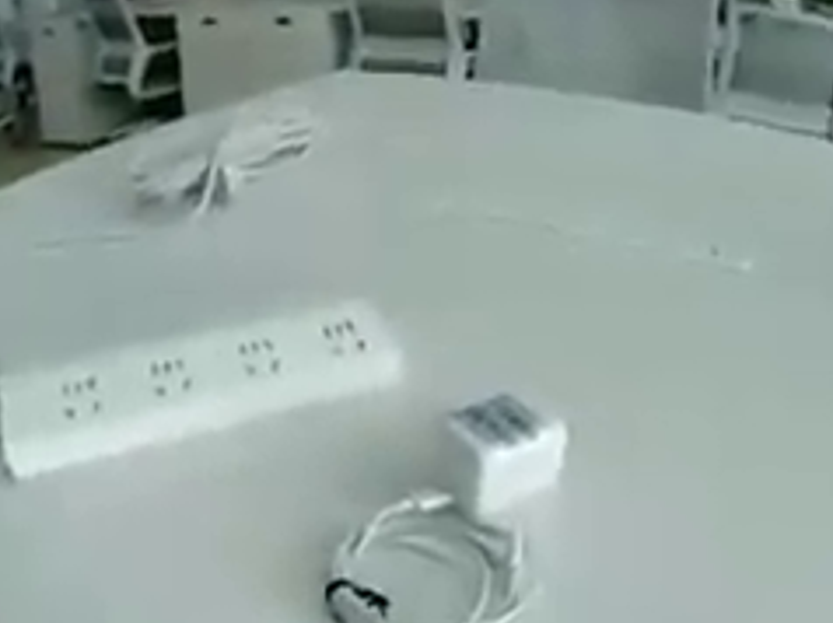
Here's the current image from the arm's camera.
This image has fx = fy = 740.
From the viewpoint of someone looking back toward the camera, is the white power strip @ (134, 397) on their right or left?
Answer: right
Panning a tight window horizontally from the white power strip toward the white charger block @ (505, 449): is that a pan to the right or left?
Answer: right
